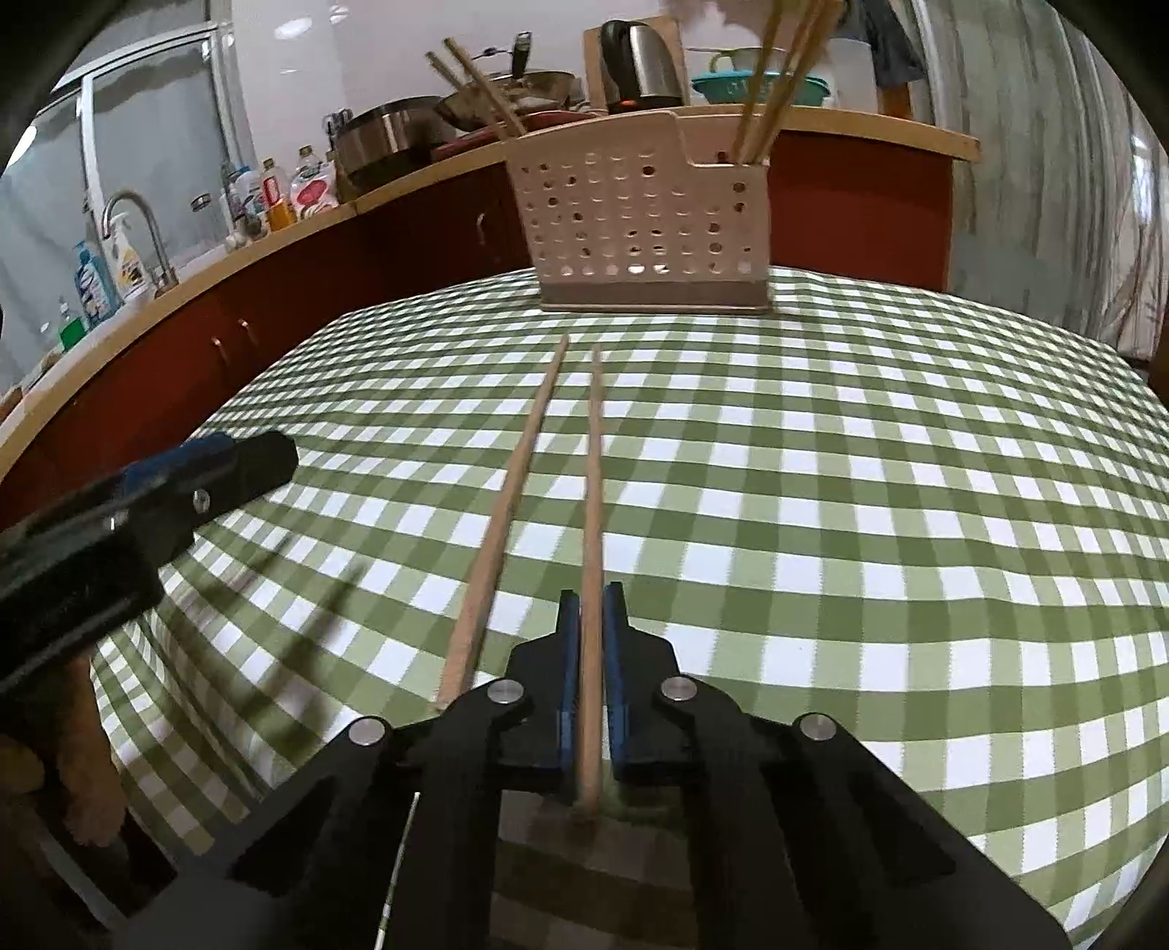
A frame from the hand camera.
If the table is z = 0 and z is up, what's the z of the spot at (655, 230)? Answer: 60 mm
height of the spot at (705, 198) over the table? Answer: 82 mm
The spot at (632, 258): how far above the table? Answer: 41 mm
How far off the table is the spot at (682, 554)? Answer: 0 mm
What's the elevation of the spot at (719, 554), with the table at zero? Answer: 0 mm
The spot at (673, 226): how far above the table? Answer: 63 mm
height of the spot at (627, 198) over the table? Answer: 85 mm
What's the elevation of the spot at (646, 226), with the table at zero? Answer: 64 mm
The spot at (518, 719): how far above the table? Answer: 37 mm
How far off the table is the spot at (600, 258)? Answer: 42 mm
